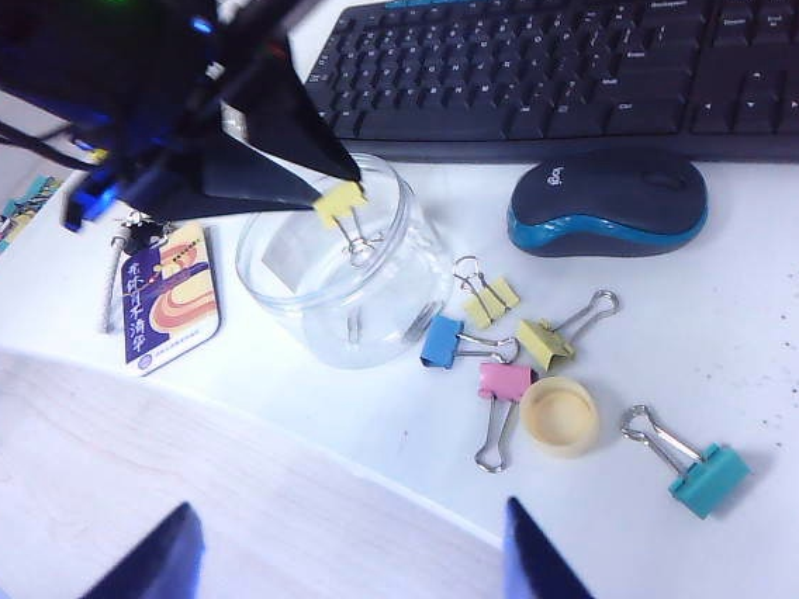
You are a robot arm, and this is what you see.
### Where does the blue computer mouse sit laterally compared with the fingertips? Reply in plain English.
3.7 in to the right or so.

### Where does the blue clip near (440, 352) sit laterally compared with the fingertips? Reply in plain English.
0.7 in to the right or so.

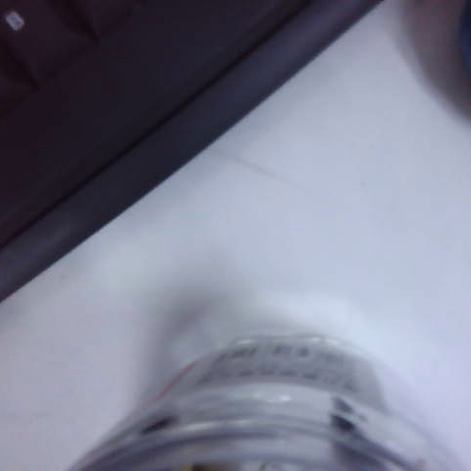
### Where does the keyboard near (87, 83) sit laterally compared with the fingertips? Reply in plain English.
1.6 in to the left or so.

